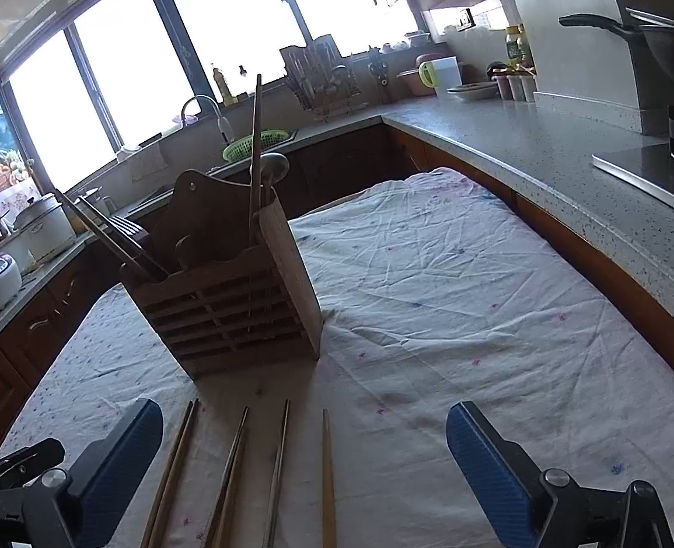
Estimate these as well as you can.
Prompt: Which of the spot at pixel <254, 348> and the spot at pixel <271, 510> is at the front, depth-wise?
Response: the spot at pixel <271, 510>

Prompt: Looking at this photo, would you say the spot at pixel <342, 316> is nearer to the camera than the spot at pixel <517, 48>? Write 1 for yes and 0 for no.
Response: 1

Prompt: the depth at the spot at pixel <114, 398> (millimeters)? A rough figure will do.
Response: 350 mm

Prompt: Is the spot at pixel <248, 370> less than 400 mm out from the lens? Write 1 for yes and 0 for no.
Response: 1

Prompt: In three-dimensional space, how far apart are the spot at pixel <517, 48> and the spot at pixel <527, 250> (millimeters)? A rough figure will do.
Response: 990 mm

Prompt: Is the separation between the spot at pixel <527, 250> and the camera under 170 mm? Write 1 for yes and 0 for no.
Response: 0

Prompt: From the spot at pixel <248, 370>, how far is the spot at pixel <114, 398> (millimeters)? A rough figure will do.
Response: 188 mm

